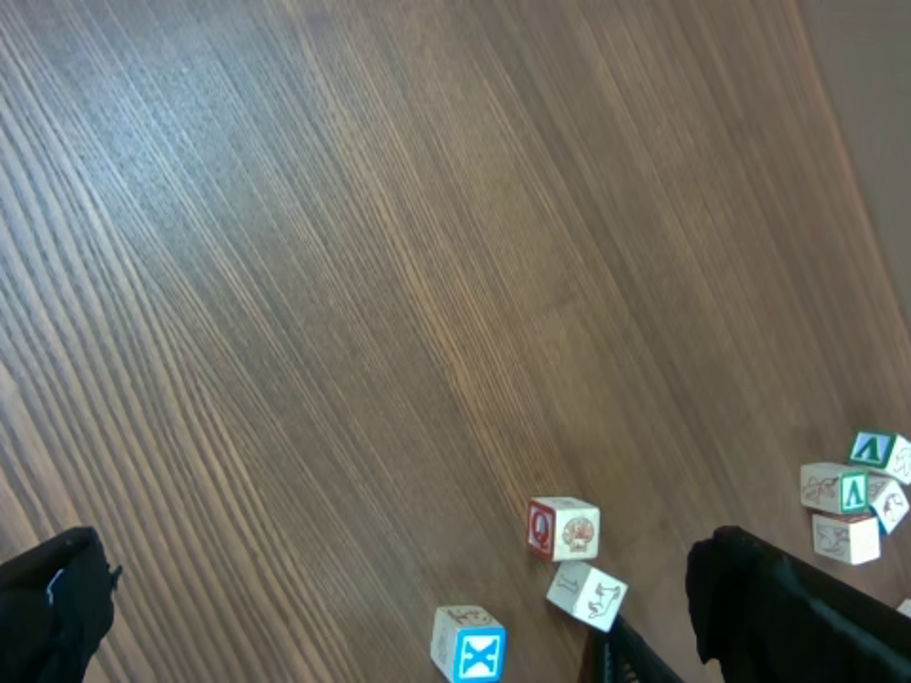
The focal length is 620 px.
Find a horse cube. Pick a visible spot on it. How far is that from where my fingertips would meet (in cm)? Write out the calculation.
Where the fingertips would meet: pixel (402, 560), depth ≈ 9.5 cm
Horse cube: pixel (587, 590), depth ≈ 35.4 cm
Forward = object depth - fingertip depth = 35.4 - 9.5 = 25.9 cm
Right of the fingertips ≈ 10.4 cm
Down from the fingertips ≈ 11.0 cm
Distance = √(forward² + right² + down²) = √(25.9² + 10.4² + 11.0²) = 30.0 cm
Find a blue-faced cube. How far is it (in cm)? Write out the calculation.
Pixel: (469, 642)
Edges: (431, 644), (505, 644)
Span in pixels = 505 - 431 = 74 px
True span ≈ 4.1 cm
Distance from the camera = focal length × true span / span in pixels = 620 × 4.1 / 74 = 34.4 cm
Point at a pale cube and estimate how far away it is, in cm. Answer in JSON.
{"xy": [845, 534], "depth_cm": 43.8}
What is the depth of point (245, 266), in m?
0.32
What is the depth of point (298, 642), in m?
0.33
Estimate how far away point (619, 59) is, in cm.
40.5
